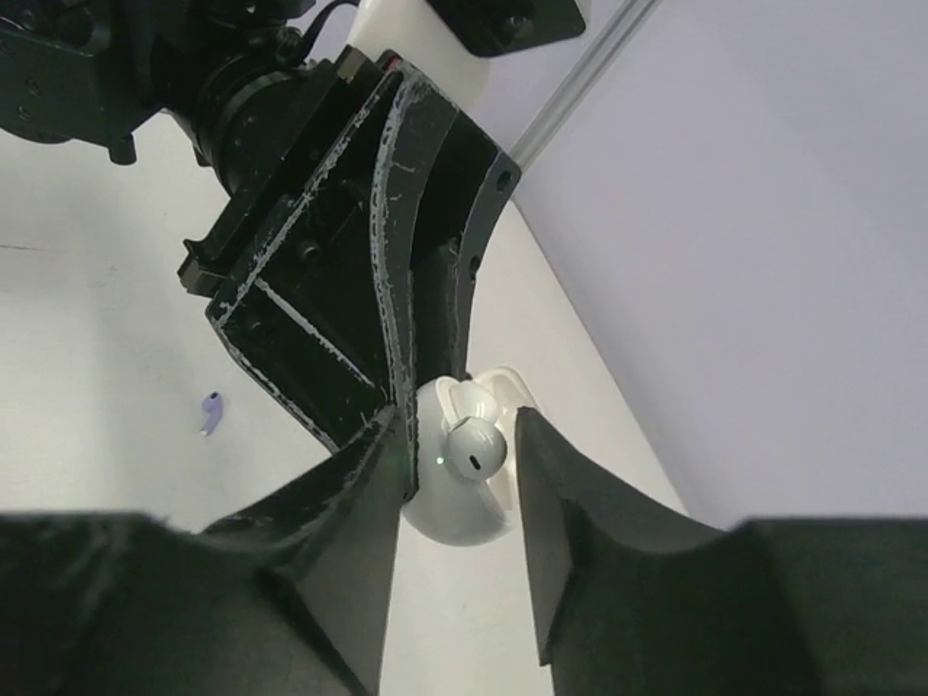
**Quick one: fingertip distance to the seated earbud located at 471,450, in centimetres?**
~0.9 cm

